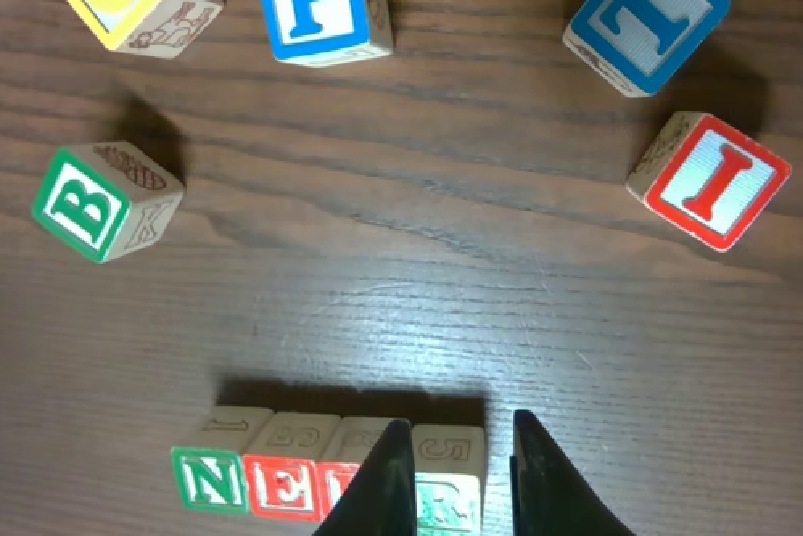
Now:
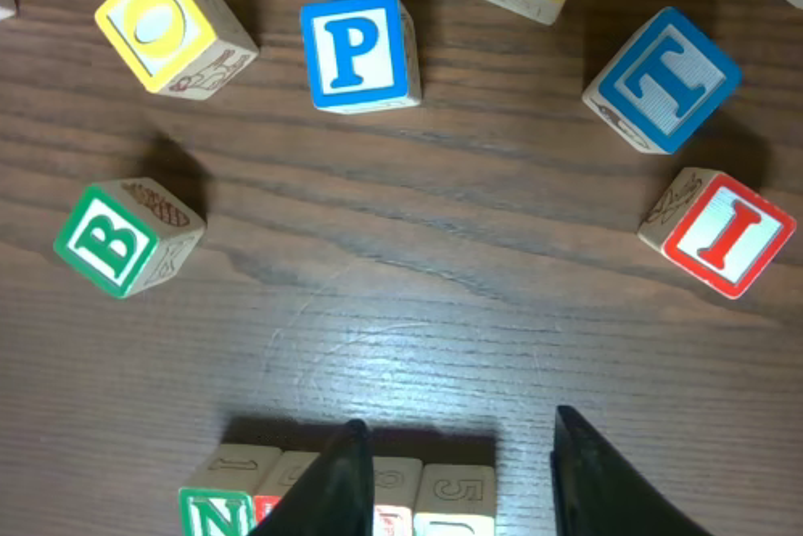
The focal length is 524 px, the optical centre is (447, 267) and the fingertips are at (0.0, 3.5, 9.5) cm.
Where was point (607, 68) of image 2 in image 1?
[583, 3]
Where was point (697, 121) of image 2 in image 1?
[681, 58]
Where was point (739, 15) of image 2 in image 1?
out of view
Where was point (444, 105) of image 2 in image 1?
[418, 53]
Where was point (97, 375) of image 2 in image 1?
[92, 340]
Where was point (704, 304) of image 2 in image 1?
[697, 259]
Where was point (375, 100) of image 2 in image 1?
[337, 49]
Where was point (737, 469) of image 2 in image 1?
[735, 429]
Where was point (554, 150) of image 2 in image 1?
[534, 98]
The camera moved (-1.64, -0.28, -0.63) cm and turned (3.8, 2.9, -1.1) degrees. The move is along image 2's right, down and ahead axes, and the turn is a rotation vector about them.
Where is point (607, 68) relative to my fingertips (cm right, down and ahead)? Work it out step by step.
Match in image 1: (583, 3)
Lens distortion: small
With the camera's turn undone = (583, 3) rotated by (-3.8, -2.9, 1.1) degrees = (556, 50)
Shift in x = 556 - 607 = -51 px
Pixels from centre = 556 - 447 = 109 px
Depth = (focal length * move right - pixels from centre * move ahead) / shift = (524 * (-1.64) - 109 * (-0.63)) / (-51) = (-859.36 - (-68.67)) / (-51) = -790.69 / (-51) = 15.5 cm
Right of the camera = (x - centre x) * depth / focal length = (607 - 447) * 15.5 / 524 = 4.7 cm
Down from the camera = (y - centre y) * depth / focal length = (68 - 267) * 15.5 / 524 = -5.9 cm
Offset = (right, down, depth) - fingertips = (4.7, -5.9, 15.5) - (0.0, 3.5, 9.5) = (4.7, -9.4, 6.0) cm
Would the fingertips close on that exact spot? no
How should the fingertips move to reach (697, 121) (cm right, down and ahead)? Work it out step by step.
Match in image 1: (681, 58)
Lens distortion: small
With the camera's turn undone = (681, 58) rotated by (-3.8, -2.9, 1.1) degrees = (648, 105)
Shift in x = 648 - 697 = -49 px
Pixels from centre = 648 - 447 = 201 px
Depth = (focal length * move right - pixels from centre * move ahead) / shift = (524 * (-1.64) - 201 * (-0.63)) / (-49) = (-859.36 - (-126.63)) / (-49) = -732.73 / (-49) = 15.0 cm
Right of the camera = (x - centre x) * depth / focal length = (697 - 447) * 15.0 / 524 = 7.2 cm
Down from the camera = (y - centre y) * depth / focal length = (121 - 267) * 15.0 / 524 = -4.2 cm
Offset = (right, down, depth) - fingertips = (7.2, -4.2, 15.0) - (0.0, 3.5, 9.5) = (7.2, -7.7, 5.5) cm
Would the fingertips close on that exact spot? no
